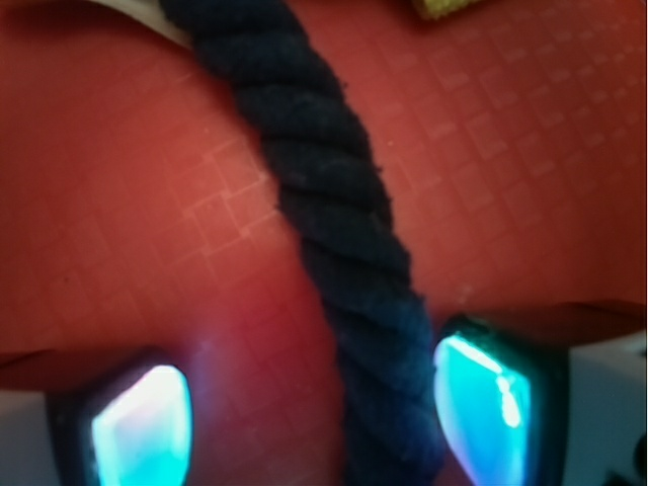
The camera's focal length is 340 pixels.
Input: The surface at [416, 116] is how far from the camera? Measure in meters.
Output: 0.068 meters.
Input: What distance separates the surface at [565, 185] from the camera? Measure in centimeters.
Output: 6.9 centimeters.
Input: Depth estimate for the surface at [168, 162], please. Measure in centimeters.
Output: 6.6 centimeters.
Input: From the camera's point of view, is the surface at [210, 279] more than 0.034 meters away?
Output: Yep.
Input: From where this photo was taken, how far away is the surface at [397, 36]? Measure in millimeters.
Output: 68 millimeters.
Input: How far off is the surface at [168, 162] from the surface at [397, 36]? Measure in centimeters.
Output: 5.4 centimeters.
